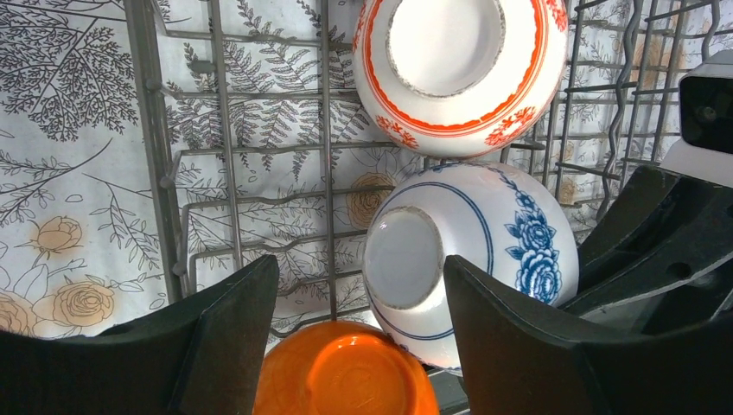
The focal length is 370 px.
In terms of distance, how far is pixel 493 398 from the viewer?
9.4 cm

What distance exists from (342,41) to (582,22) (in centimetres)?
20.1

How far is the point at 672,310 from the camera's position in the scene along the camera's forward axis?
16.6 centimetres

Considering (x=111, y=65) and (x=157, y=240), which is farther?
(x=157, y=240)

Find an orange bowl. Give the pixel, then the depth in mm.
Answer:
(346, 373), 170 mm

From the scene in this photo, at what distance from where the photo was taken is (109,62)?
0.175 m

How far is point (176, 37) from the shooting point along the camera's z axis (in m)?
0.184

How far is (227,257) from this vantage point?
8.69 inches

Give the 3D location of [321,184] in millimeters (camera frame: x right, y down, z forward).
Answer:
(-29, -17, 234)

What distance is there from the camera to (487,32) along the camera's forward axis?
148 mm

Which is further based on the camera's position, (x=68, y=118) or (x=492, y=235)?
(x=68, y=118)

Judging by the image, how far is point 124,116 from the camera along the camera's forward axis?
18.3 centimetres

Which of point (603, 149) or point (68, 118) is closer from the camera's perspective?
point (68, 118)

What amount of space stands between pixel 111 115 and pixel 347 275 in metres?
0.164

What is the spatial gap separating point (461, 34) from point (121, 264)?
0.204 metres

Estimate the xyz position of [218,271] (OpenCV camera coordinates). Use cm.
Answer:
(-8.9, 3.5, 22.1)

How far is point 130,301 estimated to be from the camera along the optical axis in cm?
20.5

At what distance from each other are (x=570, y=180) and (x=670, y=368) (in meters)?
0.321
